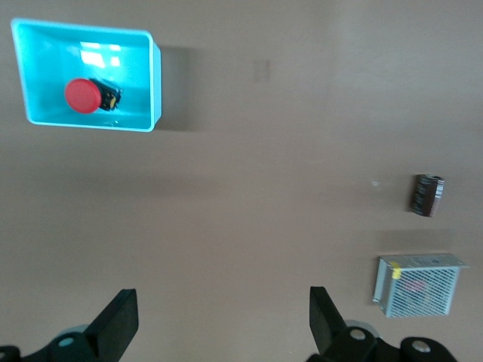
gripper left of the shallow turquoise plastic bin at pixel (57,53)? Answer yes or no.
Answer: no
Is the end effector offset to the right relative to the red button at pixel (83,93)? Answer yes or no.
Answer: yes
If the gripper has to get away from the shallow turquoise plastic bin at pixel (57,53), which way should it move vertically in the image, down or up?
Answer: down
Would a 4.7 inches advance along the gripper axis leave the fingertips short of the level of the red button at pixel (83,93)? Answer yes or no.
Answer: yes
